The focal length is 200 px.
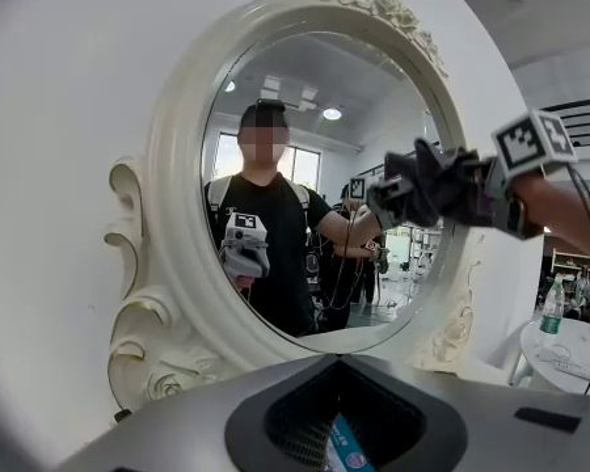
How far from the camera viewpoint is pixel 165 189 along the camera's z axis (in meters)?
0.172

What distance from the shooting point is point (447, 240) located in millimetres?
332

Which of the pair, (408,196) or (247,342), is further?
(408,196)

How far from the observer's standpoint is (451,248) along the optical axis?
31.8 centimetres

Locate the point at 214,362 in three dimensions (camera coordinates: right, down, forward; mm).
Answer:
(-94, 133, 189)

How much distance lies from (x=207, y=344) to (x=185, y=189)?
153 millimetres

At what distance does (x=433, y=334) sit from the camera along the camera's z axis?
0.282 m

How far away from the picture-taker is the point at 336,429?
0.191m

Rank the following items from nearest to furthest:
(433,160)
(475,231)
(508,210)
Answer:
(508,210) < (433,160) < (475,231)

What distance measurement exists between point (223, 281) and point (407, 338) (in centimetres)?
29.6

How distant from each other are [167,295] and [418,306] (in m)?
0.387

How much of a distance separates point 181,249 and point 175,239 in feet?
0.036

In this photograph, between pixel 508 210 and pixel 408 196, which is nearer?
pixel 508 210

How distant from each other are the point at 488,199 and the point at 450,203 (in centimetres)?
7.2

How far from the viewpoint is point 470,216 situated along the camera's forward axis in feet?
0.820

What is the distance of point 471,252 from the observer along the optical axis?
11.90 inches

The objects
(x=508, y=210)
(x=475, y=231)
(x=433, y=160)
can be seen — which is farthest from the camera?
(x=475, y=231)

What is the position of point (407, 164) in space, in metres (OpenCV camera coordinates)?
(0.196, -0.136, 0.314)

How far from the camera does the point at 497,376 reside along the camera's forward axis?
0.228m

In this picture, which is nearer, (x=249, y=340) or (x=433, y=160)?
(x=249, y=340)

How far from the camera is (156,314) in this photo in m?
0.169

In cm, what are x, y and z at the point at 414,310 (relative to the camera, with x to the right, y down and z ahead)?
(22.2, 13.8, 30.7)

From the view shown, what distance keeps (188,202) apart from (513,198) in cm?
37.8
